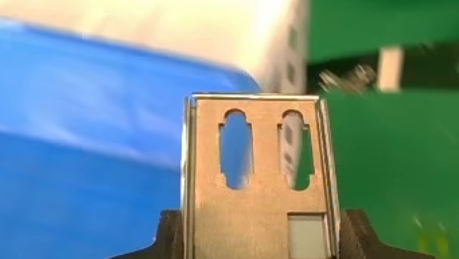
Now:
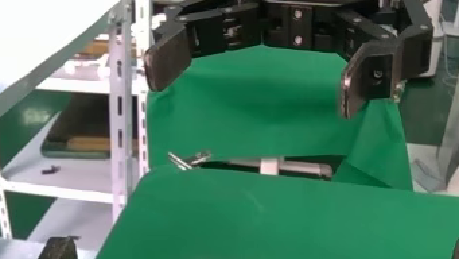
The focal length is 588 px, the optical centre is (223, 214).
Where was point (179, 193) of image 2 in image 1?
[357, 124]
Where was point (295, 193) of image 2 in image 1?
out of view
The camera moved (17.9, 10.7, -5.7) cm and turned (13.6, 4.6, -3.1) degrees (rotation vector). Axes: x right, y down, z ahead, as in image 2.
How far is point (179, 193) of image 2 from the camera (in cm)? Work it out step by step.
Same point in image 1: (357, 124)
Lens distortion: small
With the camera's turn undone = (357, 124) rotated by (-13.6, -4.6, 3.1) degrees = (308, 271)
Disparity in x = 308 - 179 = 129 px
Pixels from centre = 308 - 223 = 85 px
Depth = (focal length * move right - pixels from centre * move ahead) / disparity = (588 * 17.9 - 85 * (-5.7)) / 129 = (10525.2 - (-484.5)) / 129 = 11009.7 / 129 = 85.3 cm
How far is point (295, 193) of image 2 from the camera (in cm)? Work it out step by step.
Same point in image 1: out of view, so can't triangulate
Estimated depth ~ 86.9 cm
